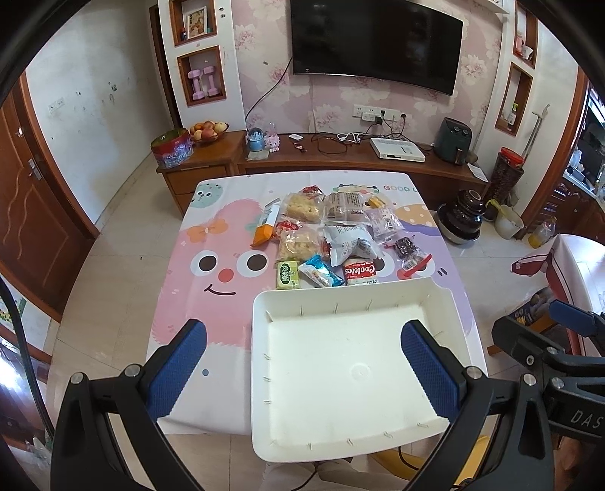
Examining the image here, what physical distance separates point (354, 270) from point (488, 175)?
73.11 inches

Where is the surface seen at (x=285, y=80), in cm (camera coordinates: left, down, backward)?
(10.1, -112.8, -117.7)

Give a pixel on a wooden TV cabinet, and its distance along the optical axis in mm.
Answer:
(340, 158), 1283 mm

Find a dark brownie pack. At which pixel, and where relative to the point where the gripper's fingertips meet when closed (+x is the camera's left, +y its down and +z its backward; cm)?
[406,247], offset (-23.0, -5.4, -34.0)

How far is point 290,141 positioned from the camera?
4.690ft

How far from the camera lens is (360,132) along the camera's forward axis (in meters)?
1.466

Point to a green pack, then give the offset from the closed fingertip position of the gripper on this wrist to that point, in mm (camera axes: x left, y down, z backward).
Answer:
(288, 275), offset (23, 2, -307)

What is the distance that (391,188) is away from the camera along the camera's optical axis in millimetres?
620

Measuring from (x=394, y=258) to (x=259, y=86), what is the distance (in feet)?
4.640

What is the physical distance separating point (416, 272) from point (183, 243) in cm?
54.4

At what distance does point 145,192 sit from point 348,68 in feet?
6.591

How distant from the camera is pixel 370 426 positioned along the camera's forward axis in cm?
28.0

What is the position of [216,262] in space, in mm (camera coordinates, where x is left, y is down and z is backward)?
(184, 13, -483)

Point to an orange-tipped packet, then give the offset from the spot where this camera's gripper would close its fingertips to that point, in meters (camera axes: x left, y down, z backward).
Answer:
(264,226), offset (0.078, -0.098, -0.364)

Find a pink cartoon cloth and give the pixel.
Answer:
(211,271)

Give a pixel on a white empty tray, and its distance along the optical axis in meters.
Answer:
[445,298], 0.331 meters

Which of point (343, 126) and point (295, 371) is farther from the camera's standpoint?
point (343, 126)

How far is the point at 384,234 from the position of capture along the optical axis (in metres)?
0.489

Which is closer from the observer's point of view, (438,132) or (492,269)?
(492,269)

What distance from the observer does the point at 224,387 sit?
33.0 centimetres

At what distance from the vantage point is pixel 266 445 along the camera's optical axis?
23.7cm

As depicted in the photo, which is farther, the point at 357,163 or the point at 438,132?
the point at 438,132

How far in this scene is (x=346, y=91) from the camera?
4.041ft
